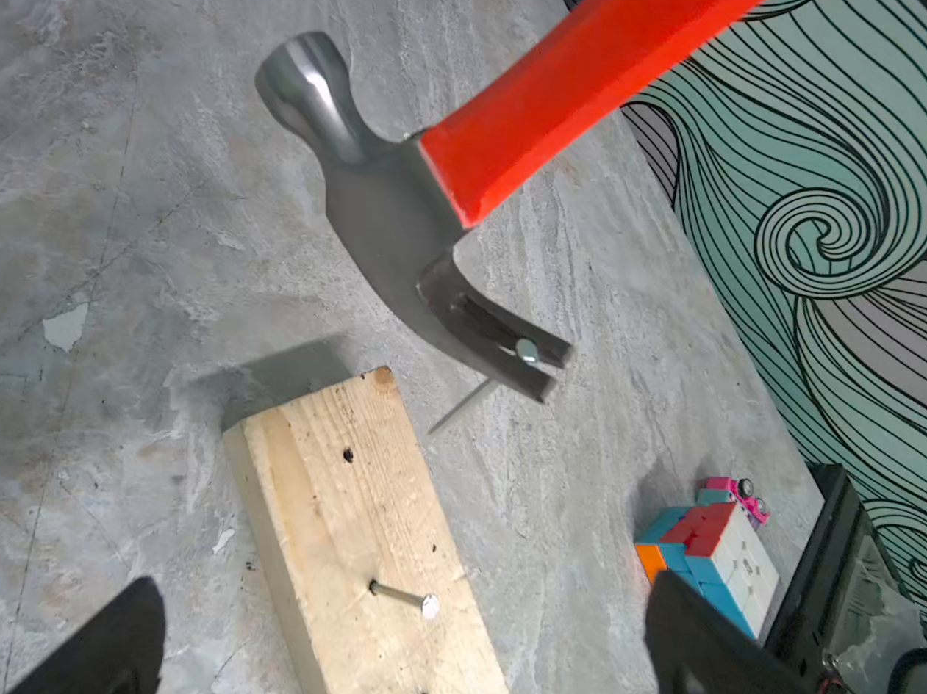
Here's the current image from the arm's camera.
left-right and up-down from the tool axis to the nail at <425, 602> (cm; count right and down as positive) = [0.9, 10.0]
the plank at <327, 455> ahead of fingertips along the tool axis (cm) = 10.4
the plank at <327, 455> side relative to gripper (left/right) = left
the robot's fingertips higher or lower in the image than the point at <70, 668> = higher
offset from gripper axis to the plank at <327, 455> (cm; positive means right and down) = [-3.3, 6.3]
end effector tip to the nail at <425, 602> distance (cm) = 12.0
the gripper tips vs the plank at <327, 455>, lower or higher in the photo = lower
